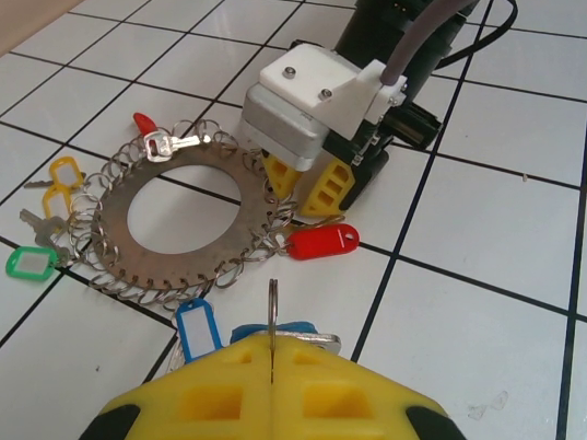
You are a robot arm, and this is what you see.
[request] Excluding the object nearer the right edge of the view, which one remains, the red key at <338, 239> or the green tag at <30, 263>?
(A) the red key
(B) the green tag
[reply] (B) the green tag
[request] To carry the green tag at <30, 263> over to the red key at <338, 239>, should the arm head toward the right side of the frame?
(A) yes
(B) no
[reply] (A) yes
